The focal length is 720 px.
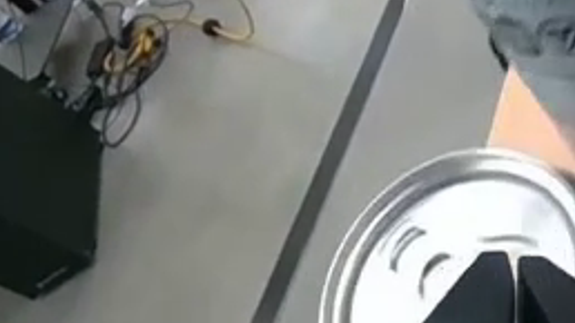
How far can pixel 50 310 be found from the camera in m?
2.33

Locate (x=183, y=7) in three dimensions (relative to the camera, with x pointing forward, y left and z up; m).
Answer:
(2.845, 0.367, 0.576)

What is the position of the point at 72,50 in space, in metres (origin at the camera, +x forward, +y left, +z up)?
(3.185, 0.843, 0.454)

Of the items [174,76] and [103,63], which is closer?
[174,76]

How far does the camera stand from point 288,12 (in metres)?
2.38

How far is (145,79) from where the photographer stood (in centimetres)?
272.4

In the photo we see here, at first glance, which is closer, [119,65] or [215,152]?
[215,152]

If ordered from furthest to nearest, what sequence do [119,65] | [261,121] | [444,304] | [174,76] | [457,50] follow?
[119,65] → [174,76] → [261,121] → [457,50] → [444,304]

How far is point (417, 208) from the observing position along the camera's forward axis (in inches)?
5.34

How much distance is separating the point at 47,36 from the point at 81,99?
0.41 metres

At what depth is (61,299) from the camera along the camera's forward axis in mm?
2336

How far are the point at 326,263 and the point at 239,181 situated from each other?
0.47m

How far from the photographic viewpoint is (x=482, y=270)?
0.308 ft

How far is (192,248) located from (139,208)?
33.3 centimetres

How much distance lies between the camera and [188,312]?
6.368 ft

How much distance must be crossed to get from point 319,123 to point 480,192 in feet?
6.13

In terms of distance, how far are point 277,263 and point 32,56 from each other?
5.610ft

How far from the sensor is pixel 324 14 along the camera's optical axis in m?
2.25

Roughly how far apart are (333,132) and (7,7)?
1977 millimetres

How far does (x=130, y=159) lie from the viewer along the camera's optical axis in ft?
8.21

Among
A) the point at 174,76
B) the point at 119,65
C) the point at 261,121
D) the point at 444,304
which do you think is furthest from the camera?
the point at 119,65

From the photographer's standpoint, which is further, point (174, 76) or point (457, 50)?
point (174, 76)

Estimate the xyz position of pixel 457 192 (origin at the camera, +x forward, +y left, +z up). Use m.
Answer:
(0.131, -0.032, -0.006)
